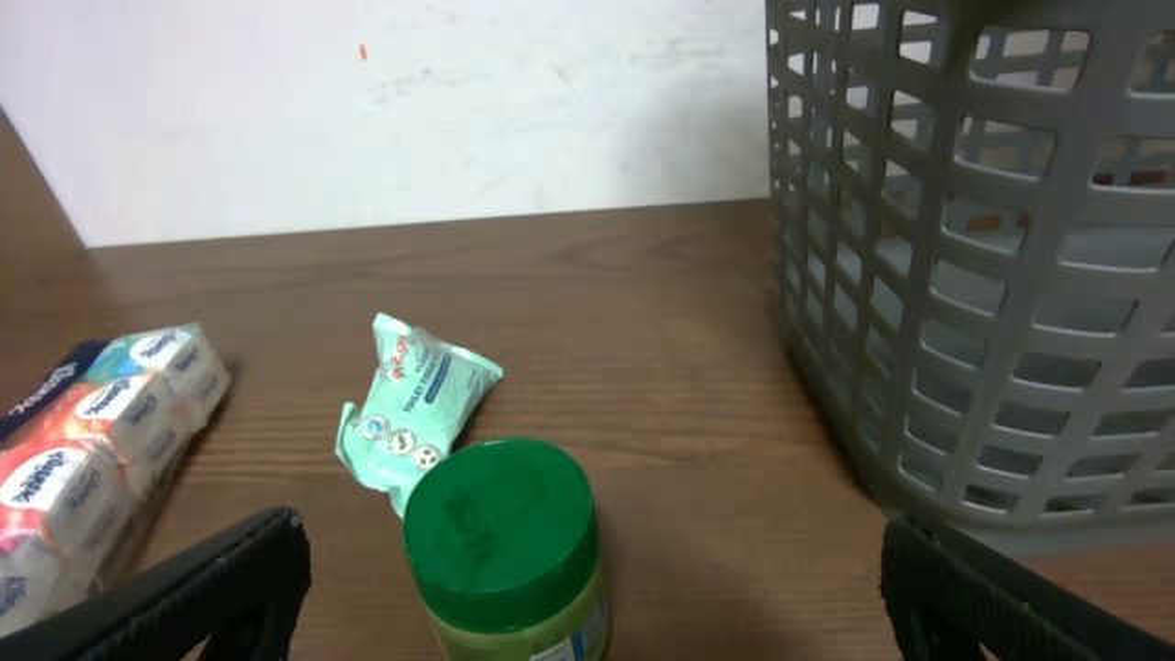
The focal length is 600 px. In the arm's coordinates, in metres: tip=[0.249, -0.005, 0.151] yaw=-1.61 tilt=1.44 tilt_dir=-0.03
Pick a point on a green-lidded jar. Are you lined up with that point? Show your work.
Green-lidded jar: pixel (500, 515)
Spot straight below the gripper: below the image
Error right in the image ~ -0.036 m
Error up in the image ~ 0.074 m
Image right, in the arm's axes = (cos(yaw), sin(yaw)) = (cos(-1.61), sin(-1.61)) = (-0.039, -0.999)
Image up, in the arm's axes = (-sin(yaw), cos(yaw)) = (0.999, -0.039)
Move = error right * image right + error up * image up = -0.036 * (-0.039, -0.999) + 0.074 * (0.999, -0.039) = (0.075, 0.033) m
Goal = tip + move = (0.249, -0.005) + (0.075, 0.033) = (0.324, 0.028) m
Length of the move = sqrt(0.075**2 + 0.033**2) = 0.082 m
Lined up (within 0.02 m)? 0.082 >= 0.02, so no
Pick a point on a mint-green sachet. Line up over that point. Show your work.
Mint-green sachet: pixel (434, 379)
Spot straight below the gripper: below the image
Error right in the image ~ -0.098 m
Error up in the image ~ 0.206 m
Image right, in the arm's axes = (cos(yaw), sin(yaw)) = (cos(-1.61), sin(-1.61)) = (-0.039, -0.999)
Image up, in the arm's axes = (-sin(yaw), cos(yaw)) = (0.999, -0.039)
Move = error right * image right + error up * image up = -0.098 * (-0.039, -0.999) + 0.206 * (0.999, -0.039) = (0.210, 0.090) m
Goal = tip + move = (0.249, -0.005) + (0.210, 0.090) = (0.459, 0.085) m
Length of the move = sqrt(0.210**2 + 0.090**2) = 0.228 m
Already lined up (within 0.02 m)? 0.228 >= 0.02, so no
